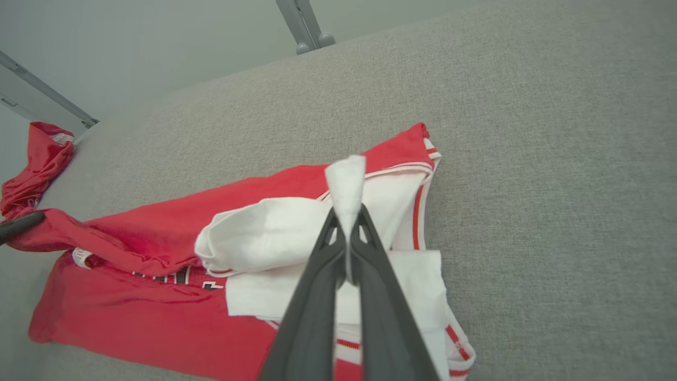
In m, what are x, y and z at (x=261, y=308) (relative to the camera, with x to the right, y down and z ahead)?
(-0.046, 0.072, 0.158)

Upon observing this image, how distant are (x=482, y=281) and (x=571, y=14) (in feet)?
0.946

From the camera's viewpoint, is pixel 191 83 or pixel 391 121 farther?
pixel 191 83

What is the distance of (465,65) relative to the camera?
9.78 inches

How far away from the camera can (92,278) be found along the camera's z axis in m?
0.254

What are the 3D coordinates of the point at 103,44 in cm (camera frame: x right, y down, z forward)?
(-69.7, -43.0, 74.1)

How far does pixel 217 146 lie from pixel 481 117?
279 mm

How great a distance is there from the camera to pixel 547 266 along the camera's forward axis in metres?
0.147

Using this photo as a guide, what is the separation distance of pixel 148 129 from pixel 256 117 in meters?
0.232

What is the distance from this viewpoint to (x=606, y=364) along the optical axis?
12.0 cm

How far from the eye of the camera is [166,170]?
0.324 metres

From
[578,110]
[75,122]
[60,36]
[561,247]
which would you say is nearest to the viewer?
[561,247]

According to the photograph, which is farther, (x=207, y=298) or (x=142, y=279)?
(x=142, y=279)

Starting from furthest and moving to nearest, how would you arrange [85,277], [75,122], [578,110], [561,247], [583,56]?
1. [75,122]
2. [85,277]
3. [583,56]
4. [578,110]
5. [561,247]

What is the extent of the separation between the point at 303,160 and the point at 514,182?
0.171m

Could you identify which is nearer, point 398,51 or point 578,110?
point 578,110

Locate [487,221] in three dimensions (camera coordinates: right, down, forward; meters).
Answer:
(0.097, 0.021, 0.169)

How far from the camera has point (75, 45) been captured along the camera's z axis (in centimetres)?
75.0

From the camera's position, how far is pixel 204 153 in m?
0.312

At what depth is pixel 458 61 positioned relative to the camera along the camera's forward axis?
255mm

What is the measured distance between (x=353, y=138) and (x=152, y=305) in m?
0.229

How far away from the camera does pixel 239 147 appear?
29.3cm

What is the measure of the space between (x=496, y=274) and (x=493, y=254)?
0.012 meters
